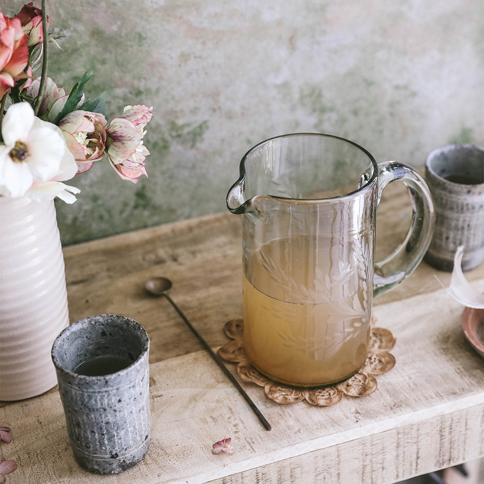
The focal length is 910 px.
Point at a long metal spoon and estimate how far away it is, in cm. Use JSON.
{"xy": [162, 290], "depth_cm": 82.7}
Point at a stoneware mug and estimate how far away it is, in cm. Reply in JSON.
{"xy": [105, 391], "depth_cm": 61.3}
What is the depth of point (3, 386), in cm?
70.2
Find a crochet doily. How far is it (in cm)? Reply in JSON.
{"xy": [312, 395], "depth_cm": 70.6}
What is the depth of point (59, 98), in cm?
62.9
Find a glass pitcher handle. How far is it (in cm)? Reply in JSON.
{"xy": [415, 231], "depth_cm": 73.9}
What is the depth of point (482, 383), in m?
0.71
